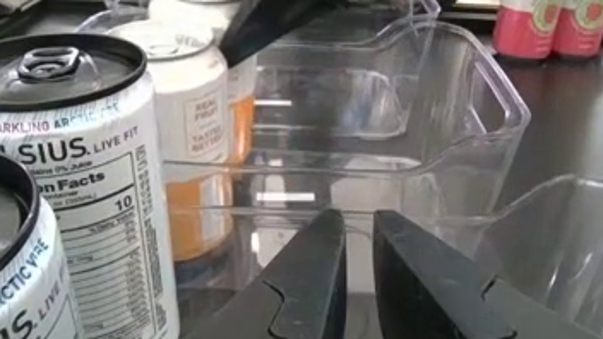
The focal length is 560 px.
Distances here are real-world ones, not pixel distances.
Going straight from the spot at pixel (492, 95) to the spot at pixel (119, 269) covers 214 millimeters.
Seen from the camera, the spot at pixel (36, 168) lies at a depth of 141 millimeters.
The spot at pixel (199, 50) has a depth from the camera of 255 millimeters.
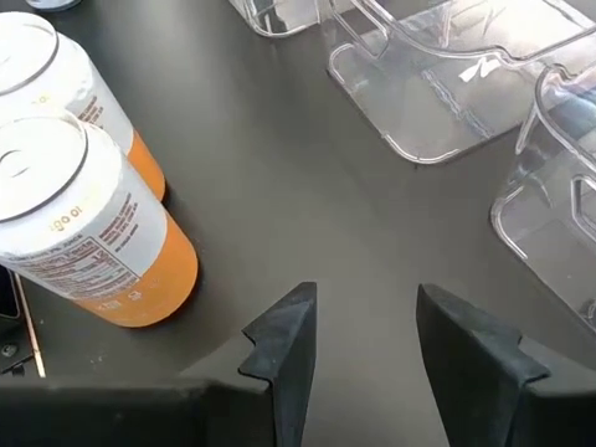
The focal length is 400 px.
Going straight from the spot at pixel (256, 86) to the spot at pixel (217, 226) covers 134 millimeters.
Seen from the camera, the spot at pixel (479, 286) lies at a depth of 241 millimeters.
The spot at pixel (217, 226) has a depth from the camera of 282 millimeters.
